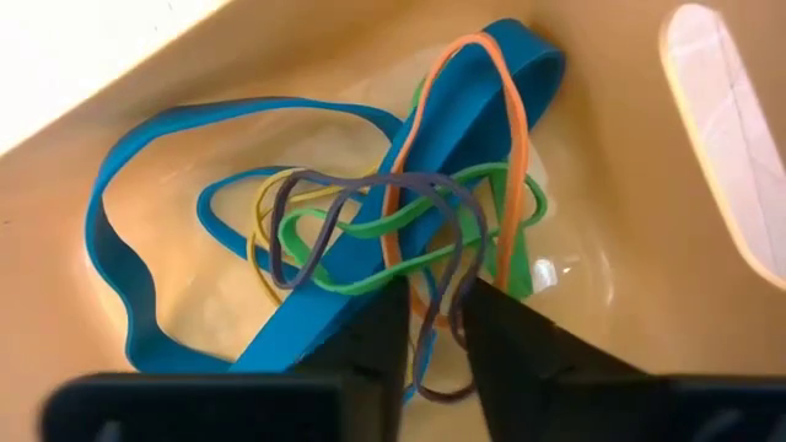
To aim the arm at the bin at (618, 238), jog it 6 centimeters right and 1 centimeter up.
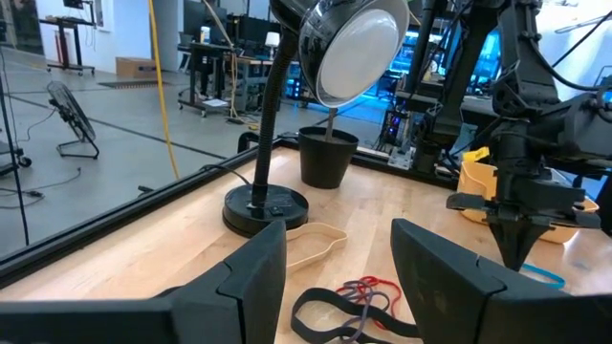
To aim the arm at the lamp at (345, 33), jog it 2 centimeters right and 8 centimeters up.
